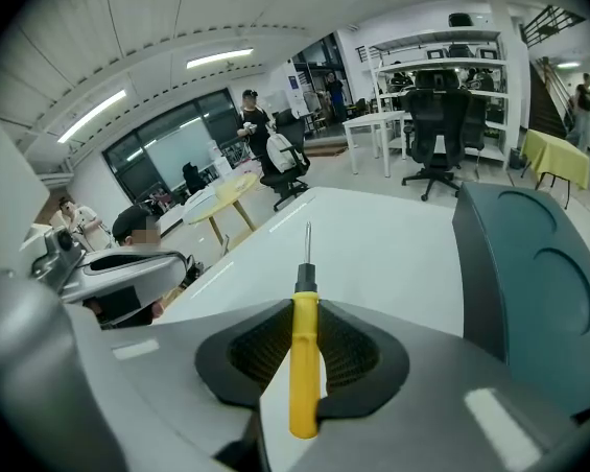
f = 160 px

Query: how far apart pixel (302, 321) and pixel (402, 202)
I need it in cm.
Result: Roughly 27.9 centimetres
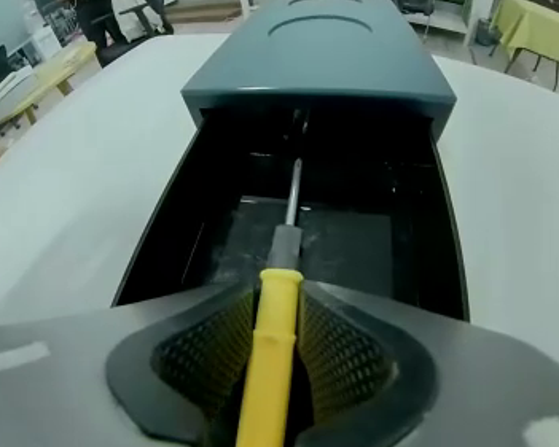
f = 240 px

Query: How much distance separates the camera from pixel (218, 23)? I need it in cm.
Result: Roughly 252.7 centimetres
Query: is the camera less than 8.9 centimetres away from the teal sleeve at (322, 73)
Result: No
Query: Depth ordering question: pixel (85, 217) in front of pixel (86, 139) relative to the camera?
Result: Yes
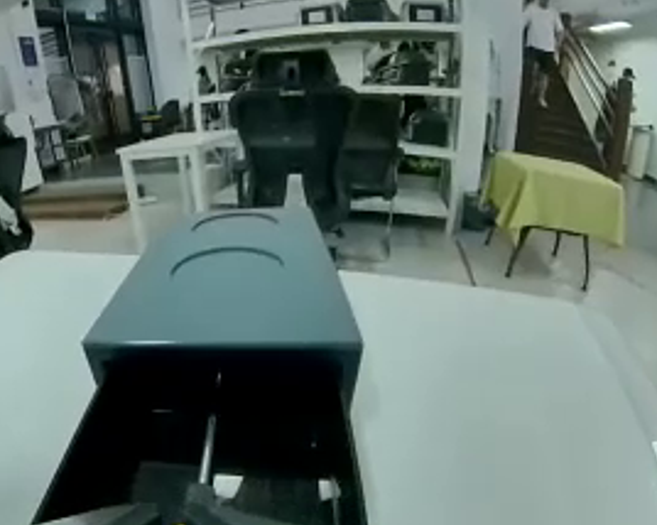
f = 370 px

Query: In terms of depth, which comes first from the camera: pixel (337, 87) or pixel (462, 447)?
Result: Pixel (462, 447)
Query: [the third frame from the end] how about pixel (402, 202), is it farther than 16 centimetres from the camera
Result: Yes
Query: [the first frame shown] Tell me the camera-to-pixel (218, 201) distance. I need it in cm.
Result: Roughly 90.9 centimetres
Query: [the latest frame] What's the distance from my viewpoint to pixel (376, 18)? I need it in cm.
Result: Roughly 256.7 centimetres
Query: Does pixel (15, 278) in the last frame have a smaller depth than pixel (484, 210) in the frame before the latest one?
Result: No
